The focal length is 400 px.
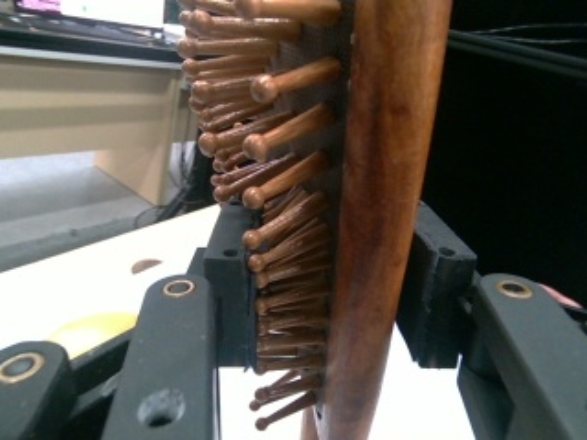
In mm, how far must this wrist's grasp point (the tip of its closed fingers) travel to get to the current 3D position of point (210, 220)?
526

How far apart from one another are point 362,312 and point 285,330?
0.02m

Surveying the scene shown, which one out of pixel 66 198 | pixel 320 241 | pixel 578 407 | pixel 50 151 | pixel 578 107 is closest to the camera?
pixel 578 407

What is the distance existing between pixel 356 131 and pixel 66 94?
1.64m

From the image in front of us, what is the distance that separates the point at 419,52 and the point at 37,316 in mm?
410

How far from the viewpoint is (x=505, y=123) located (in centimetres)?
106.1

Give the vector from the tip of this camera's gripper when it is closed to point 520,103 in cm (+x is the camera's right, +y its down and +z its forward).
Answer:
(57.3, -30.0, 92.0)

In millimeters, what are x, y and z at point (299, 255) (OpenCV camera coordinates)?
(1, 8, 85)

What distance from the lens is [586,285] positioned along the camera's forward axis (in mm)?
1068

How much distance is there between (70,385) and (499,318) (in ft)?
0.23

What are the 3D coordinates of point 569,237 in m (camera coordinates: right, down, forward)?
(0.721, 0.046, 1.058)

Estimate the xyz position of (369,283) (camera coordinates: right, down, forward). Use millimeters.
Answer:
(15, 12, 77)

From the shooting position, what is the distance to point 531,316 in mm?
69

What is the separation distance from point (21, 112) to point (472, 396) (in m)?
1.62

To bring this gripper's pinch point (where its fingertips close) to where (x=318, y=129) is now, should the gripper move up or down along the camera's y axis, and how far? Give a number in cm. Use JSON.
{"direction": "up", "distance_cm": 1.9}

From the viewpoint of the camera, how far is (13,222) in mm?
1565

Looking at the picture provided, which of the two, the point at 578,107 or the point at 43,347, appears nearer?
the point at 43,347

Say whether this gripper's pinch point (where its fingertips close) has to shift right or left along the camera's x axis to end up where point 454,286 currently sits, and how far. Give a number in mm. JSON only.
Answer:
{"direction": "right", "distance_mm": 27}

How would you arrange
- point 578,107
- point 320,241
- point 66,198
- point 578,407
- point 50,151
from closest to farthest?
point 578,407, point 320,241, point 578,107, point 50,151, point 66,198

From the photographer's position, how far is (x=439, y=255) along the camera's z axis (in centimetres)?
8.1

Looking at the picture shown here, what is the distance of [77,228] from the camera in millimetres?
1639

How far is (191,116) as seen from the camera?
6.202 ft

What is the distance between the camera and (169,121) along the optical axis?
1.81m

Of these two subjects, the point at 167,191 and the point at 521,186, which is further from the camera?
the point at 167,191

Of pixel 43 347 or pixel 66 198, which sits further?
pixel 66 198

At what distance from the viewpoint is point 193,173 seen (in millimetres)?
1573

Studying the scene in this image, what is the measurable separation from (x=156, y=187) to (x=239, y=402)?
1724mm
